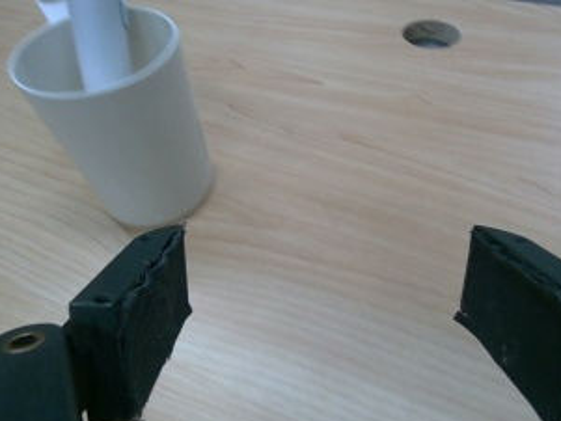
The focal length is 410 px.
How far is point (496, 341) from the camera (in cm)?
8.7
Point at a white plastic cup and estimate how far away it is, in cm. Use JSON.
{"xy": [127, 131], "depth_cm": 18.7}
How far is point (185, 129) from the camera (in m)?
0.209
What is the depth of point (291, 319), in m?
0.202
